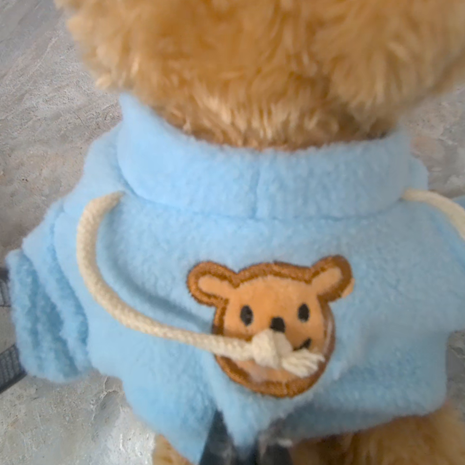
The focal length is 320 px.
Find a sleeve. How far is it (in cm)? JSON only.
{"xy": [50, 318], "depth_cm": 10.2}
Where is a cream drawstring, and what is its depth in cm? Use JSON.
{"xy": [269, 350], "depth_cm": 7.5}
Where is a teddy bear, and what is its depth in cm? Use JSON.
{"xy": [250, 266], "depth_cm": 8.1}
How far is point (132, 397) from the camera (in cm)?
9.0
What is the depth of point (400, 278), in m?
0.082
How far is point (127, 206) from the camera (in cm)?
8.7
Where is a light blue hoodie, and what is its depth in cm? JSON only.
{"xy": [237, 209], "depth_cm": 8.1}
